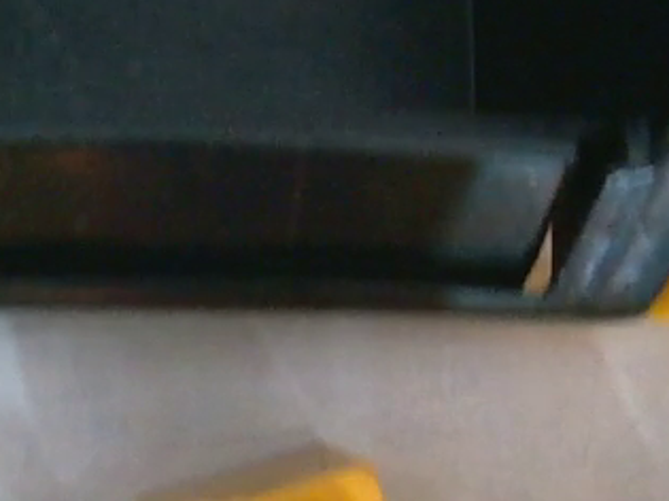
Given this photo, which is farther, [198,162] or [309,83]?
[309,83]

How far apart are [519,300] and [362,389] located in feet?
0.121

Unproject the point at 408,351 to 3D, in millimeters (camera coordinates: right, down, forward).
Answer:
(11, 16, 133)

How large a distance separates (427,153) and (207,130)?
23mm

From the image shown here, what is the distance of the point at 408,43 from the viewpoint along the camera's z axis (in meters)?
0.136

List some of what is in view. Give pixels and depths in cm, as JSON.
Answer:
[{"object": "black bin", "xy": [136, 204], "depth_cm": 8.9}]

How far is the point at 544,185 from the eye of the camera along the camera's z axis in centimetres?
9.4

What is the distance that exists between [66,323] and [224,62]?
4.7 centimetres

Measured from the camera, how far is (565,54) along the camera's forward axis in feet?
0.359

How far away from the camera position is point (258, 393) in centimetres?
12.7

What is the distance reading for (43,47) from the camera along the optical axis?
12.5cm

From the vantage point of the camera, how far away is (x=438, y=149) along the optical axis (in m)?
0.090

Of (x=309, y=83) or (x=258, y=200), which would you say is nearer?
(x=258, y=200)

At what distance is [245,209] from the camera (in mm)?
91

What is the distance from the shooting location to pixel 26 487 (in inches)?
4.65

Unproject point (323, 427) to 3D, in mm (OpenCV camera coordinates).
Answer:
(-2, 27, 128)

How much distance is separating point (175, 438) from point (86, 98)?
0.175 ft
